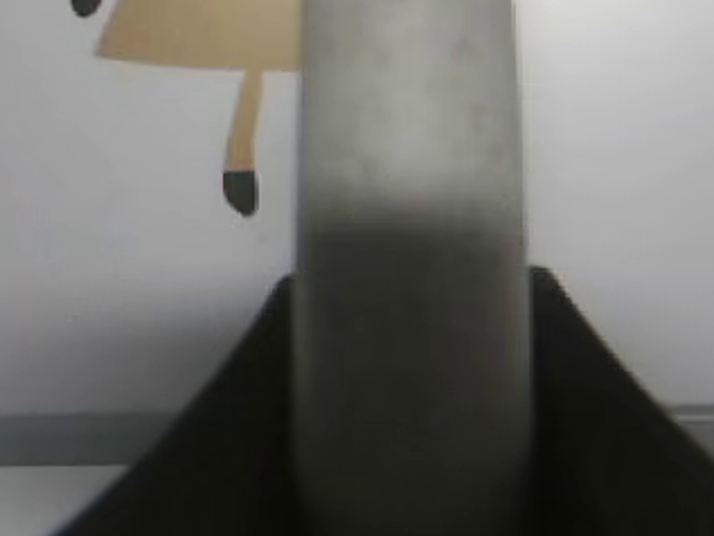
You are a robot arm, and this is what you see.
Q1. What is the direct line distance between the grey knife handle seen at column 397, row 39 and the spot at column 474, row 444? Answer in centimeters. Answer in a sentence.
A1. The distance of the grey knife handle seen at column 397, row 39 from the spot at column 474, row 444 is about 3 cm.

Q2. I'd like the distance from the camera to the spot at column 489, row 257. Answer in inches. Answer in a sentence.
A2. From where the picture was taken, the spot at column 489, row 257 is about 3 in away.

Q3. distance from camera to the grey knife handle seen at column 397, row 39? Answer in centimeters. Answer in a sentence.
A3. From where the picture was taken, the grey knife handle seen at column 397, row 39 is about 9 cm away.

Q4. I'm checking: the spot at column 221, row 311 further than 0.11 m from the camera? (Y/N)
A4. Y

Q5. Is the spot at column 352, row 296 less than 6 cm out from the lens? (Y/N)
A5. N

